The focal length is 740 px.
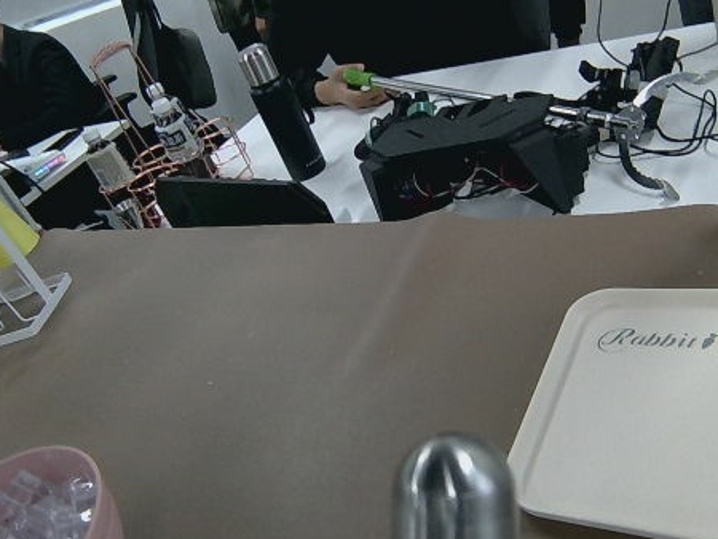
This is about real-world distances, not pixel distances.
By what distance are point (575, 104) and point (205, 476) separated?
72.4 centimetres

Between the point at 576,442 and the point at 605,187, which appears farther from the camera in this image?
the point at 605,187

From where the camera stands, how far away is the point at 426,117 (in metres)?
1.087

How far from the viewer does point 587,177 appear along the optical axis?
0.992 meters

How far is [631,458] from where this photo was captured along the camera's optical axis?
0.492 metres

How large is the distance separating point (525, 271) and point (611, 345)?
13.8 centimetres

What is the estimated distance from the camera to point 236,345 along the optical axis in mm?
796

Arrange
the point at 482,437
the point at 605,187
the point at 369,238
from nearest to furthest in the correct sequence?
the point at 482,437 < the point at 369,238 < the point at 605,187

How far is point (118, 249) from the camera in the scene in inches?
44.67

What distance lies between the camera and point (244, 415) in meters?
0.696

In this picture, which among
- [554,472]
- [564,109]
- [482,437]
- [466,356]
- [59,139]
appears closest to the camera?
[554,472]

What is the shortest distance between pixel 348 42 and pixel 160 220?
25.70 inches

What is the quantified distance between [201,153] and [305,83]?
1.241 ft

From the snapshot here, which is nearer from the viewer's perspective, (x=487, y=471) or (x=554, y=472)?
(x=487, y=471)

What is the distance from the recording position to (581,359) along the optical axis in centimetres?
58.1

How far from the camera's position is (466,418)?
582 millimetres

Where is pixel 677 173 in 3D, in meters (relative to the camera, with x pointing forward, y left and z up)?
(0.924, -0.406, 0.123)

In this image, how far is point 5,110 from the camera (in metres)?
1.995

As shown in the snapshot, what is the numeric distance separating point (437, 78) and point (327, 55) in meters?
0.340

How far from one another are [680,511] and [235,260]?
2.099ft

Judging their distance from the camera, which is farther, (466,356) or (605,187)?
(605,187)

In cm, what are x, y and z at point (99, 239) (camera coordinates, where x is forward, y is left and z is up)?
(120.4, 41.7, 4.8)

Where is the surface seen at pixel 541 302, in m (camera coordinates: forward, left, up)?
(0.658, -0.164, -0.029)
